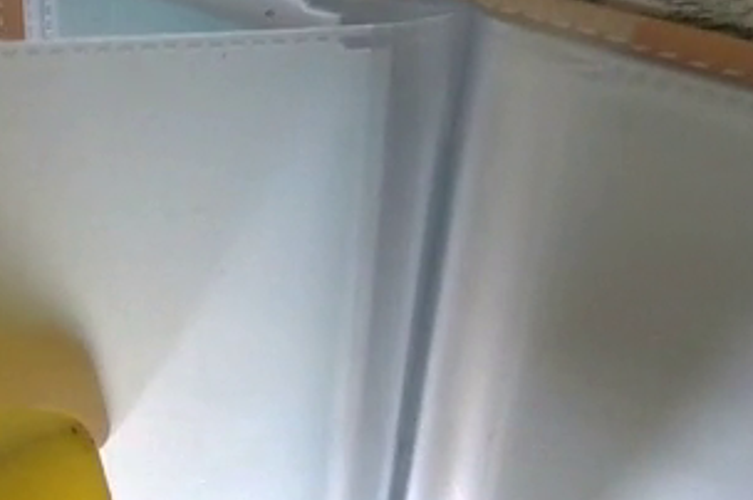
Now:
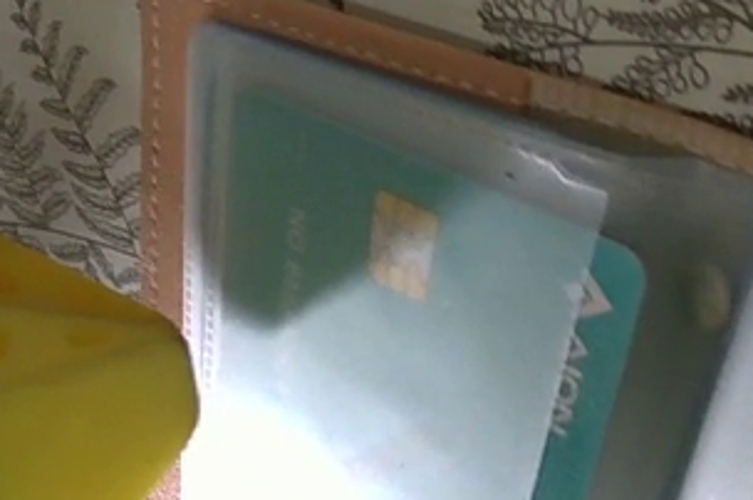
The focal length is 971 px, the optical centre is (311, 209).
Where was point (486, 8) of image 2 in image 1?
out of view
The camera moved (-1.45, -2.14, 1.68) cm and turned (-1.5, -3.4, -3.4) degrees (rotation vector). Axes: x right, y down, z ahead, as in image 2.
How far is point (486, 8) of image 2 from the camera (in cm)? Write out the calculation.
Match in image 1: out of view, so can't triangulate
Estimated depth: about 10.3 cm
